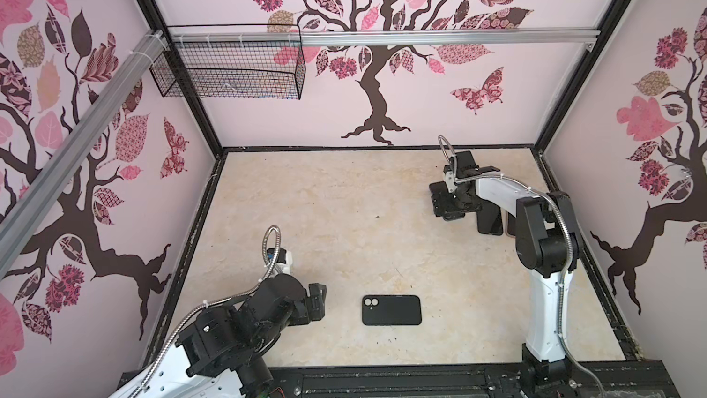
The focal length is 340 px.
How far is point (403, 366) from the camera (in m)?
0.797
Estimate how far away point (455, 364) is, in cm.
79.1
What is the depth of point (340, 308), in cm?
87.6
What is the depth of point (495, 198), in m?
0.728
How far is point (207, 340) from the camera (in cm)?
47.4
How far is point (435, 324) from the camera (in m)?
0.848
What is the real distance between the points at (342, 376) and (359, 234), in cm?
37.4
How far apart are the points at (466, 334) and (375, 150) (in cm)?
67.0
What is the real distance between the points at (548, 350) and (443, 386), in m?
0.256
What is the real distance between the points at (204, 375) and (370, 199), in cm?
70.0
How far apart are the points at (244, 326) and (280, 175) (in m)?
0.695
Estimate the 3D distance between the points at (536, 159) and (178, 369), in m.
1.207
